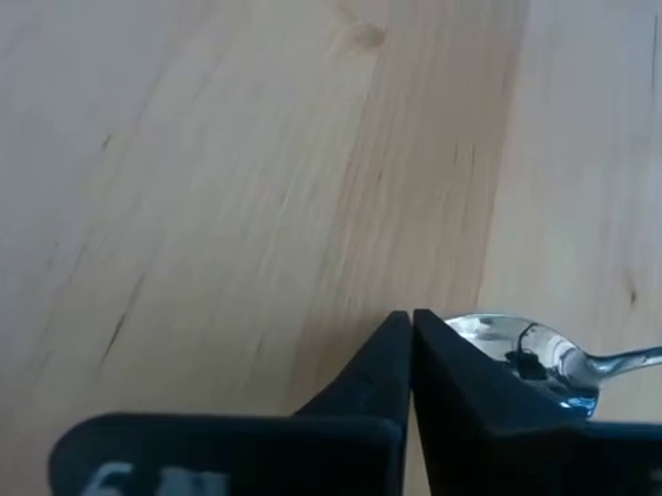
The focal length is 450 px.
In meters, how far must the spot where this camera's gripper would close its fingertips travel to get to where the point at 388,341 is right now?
0.025

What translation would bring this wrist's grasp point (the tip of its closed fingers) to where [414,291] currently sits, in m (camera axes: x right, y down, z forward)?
(0.002, -0.009, 0.004)

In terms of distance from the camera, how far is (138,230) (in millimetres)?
92

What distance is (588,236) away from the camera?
0.141 metres

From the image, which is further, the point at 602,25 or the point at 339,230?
the point at 602,25

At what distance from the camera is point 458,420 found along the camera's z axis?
6.6 centimetres

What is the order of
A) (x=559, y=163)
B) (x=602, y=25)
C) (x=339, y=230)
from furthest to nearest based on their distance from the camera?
(x=602, y=25)
(x=559, y=163)
(x=339, y=230)

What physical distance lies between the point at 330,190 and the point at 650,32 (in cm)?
16.7

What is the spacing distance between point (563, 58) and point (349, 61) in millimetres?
86

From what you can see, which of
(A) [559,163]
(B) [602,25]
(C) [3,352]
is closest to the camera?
(C) [3,352]

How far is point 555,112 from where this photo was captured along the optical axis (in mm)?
145

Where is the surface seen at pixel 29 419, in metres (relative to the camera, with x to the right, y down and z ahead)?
(-0.052, 0.030, 0.080)

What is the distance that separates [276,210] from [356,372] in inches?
1.81

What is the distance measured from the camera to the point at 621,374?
0.136 metres

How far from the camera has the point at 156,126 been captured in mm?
97

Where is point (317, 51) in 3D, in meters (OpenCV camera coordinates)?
(-0.003, -0.050, 0.115)

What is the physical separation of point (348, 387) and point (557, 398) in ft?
0.277

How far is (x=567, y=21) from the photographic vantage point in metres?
0.156

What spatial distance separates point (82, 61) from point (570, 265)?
0.456 feet

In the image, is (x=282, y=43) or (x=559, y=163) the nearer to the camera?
(x=282, y=43)

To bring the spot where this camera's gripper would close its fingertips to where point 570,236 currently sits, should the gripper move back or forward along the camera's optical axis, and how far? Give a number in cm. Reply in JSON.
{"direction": "forward", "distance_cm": 2.9}

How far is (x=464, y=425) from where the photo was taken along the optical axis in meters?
0.063

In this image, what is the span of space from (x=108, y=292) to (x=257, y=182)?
3.8 centimetres

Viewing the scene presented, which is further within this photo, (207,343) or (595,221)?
(595,221)

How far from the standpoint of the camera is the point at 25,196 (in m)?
0.086

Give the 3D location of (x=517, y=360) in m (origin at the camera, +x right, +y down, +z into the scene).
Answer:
(0.051, 0.031, 0.118)

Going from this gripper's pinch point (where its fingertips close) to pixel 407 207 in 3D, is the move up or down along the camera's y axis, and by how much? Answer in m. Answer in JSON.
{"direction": "up", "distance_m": 0.031}
